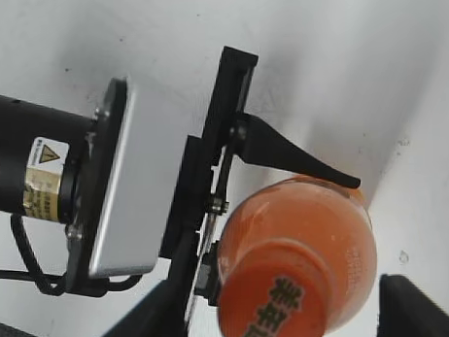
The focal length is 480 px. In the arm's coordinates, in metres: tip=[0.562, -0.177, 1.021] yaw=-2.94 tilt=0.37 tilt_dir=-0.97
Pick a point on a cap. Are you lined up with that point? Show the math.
Cap: at (271, 316)
Spot straight below the gripper: (283, 313)
Error right in the image ~ -0.003 m
Error up in the image ~ 0.000 m
Image right, in the arm's axes = (cos(yaw), sin(yaw)) = (cos(-2.94), sin(-2.94)) = (-0.980, -0.200)
Image up, in the arm's axes = (-sin(yaw), cos(yaw)) = (0.200, -0.980)
Move = error right * image right + error up * image up = -0.003 * (-0.980, -0.200) + 0.000 * (0.200, -0.980) = (0.003, 0.001) m
Goal = tip + move = (0.562, -0.177) + (0.003, 0.001) = (0.565, -0.176) m
Distance to move = sqrt(0.003**2 + 0.001**2) = 0.003 m
Lined up (within 0.02 m)? 0.003 < 0.02, so yes
